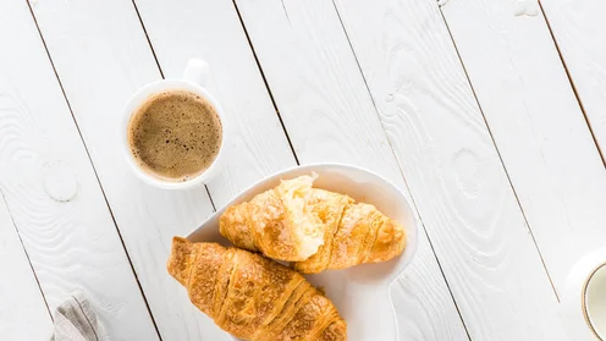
the heart-shaped white plate camera range (inches)	36.7
the spot at pixel (324,312) camera range (inches)	35.2
the black coffee camera range (inches)	36.5
the golden croissant at (312,229) camera range (inches)	34.3
the spot at pixel (156,20) camera range (inches)	38.4
the spot at pixel (501,51) camera range (inches)	38.7
the spot at pixel (39,325) distance to camera (inches)	38.8
the golden croissant at (312,229) / the black coffee at (175,135) distance (inches)	5.7
